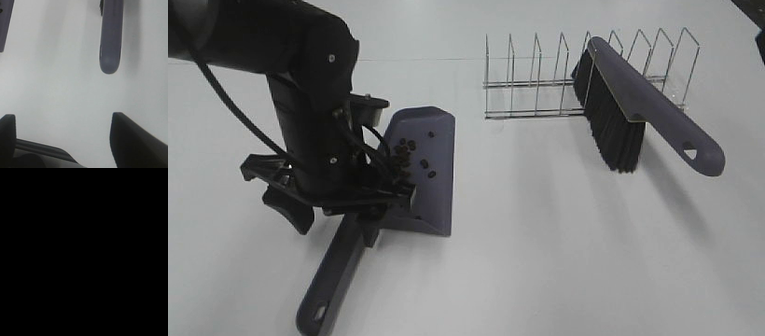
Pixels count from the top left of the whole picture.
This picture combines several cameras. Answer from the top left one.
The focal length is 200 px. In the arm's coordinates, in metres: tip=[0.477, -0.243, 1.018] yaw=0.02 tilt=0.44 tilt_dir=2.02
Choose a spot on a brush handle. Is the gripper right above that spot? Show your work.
Brush handle: at (111, 39)
Where the gripper would land: (85, 96)
Offset right in the image ≈ 0.041 m
Offset up in the image ≈ 0.085 m
Image right, in the arm's axes = (cos(yaw), sin(yaw)) = (cos(0.02), sin(0.02)) = (1.000, 0.020)
Image up, in the arm's axes = (-sin(yaw), cos(yaw)) = (-0.020, 1.000)
Move = offset right × image right + offset up × image up = 0.041 × (1.000, 0.020) + 0.085 × (-0.020, 1.000) = (0.039, 0.086) m
New position = tip + move = (0.477, -0.243) + (0.039, 0.086) = (0.516, -0.157) m
Length of the move = √(0.039² + 0.086²) = 0.094 m
Lined up (within 0.02 m)? 0.094 ≥ 0.02, so no
